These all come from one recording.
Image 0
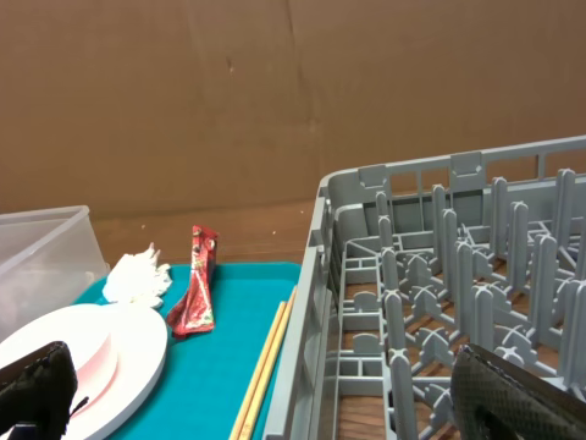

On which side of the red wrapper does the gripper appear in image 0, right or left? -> Right
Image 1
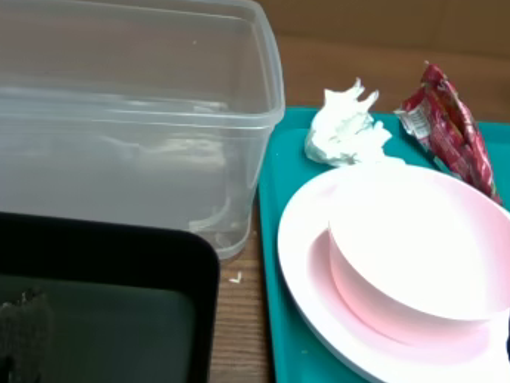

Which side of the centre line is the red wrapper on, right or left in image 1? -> Right
